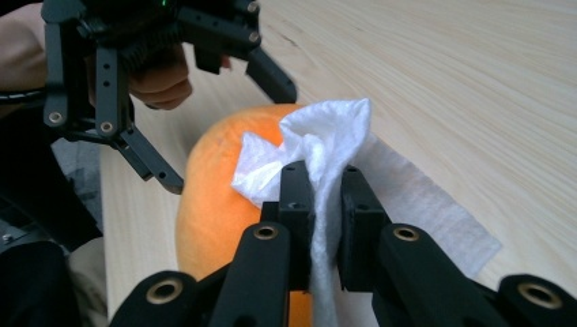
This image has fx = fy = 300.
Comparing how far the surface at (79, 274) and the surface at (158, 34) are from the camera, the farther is the surface at (79, 274).
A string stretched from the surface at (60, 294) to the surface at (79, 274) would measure 3.9 centimeters.
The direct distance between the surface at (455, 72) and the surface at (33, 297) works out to 43.8 centimeters.
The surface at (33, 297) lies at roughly 25.6 centimeters from the camera.
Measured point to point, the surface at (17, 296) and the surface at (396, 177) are 33.3 centimeters apart.
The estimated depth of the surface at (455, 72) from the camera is 28.8 centimeters.
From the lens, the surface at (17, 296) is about 25.8 centimeters away.
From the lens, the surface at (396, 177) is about 11.7 centimeters away.
